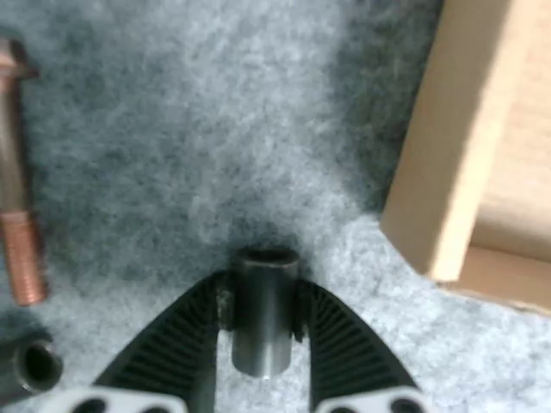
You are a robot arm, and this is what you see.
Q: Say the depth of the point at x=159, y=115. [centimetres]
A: 11 cm or so.
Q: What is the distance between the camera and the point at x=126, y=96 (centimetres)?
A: About 11 cm from the camera.
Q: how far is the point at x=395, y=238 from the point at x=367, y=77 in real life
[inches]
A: Roughly 2 in.
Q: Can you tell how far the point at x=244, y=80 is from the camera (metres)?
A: Estimated at 0.11 m.
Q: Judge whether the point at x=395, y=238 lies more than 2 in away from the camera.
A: yes
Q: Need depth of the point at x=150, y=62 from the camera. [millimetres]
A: Estimated at 106 mm.
